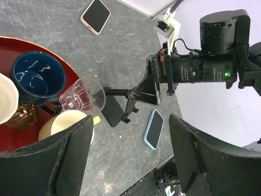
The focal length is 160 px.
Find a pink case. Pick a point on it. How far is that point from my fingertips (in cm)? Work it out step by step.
Where the fingertips would meet: pixel (131, 118), depth ≈ 14.9 cm
Pink case: pixel (96, 15), depth ≈ 55.1 cm
Ahead = object depth − fingertip depth = 55.1 − 14.9 = 40.2 cm
Right of the fingertips ≈ -12.6 cm
Down from the fingertips ≈ -30.6 cm
Distance = √(ahead² + right² + down²) = √(40.2² + (-12.6)² + (-30.6)²) = 52.1 cm
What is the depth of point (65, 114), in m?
0.283
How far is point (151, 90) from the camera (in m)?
0.328
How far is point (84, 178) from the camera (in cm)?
38.2
